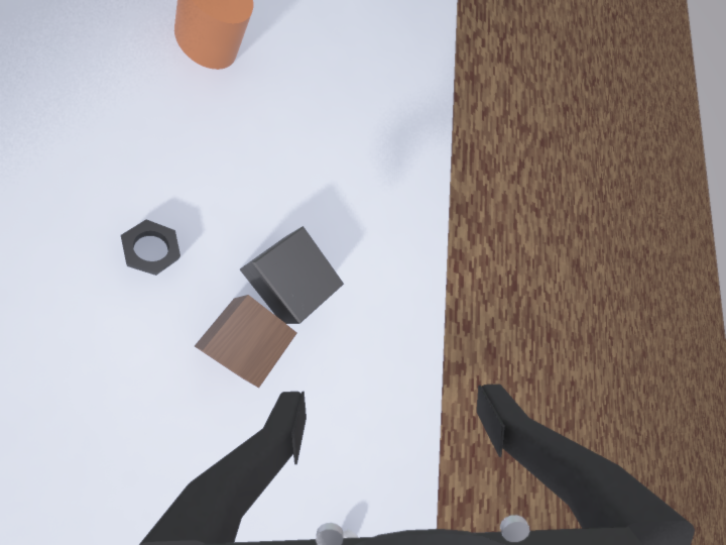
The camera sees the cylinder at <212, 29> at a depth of 19.8 cm.
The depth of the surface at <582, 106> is 219.1 cm.
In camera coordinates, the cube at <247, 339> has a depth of 18.6 cm.
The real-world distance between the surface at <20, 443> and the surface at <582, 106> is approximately 278.8 cm.
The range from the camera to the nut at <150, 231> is 18.9 cm.
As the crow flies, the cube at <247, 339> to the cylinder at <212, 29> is 17.6 cm.
